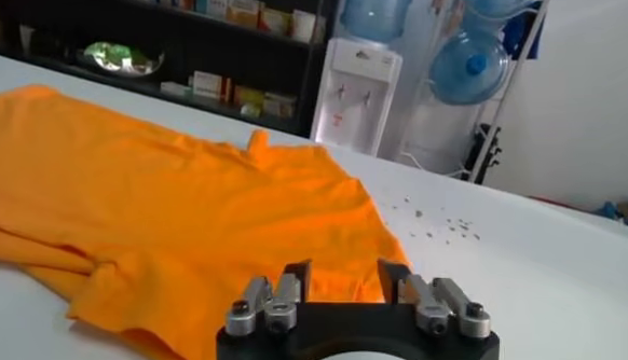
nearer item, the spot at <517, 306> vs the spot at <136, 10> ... the spot at <517, 306>
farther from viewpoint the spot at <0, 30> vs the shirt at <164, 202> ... the spot at <0, 30>
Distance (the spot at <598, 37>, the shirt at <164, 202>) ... 1.9 m
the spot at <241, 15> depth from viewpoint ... 1.7 m
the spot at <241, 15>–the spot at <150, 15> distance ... 0.5 m
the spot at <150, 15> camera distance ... 1.9 m
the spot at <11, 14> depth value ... 1.7 m
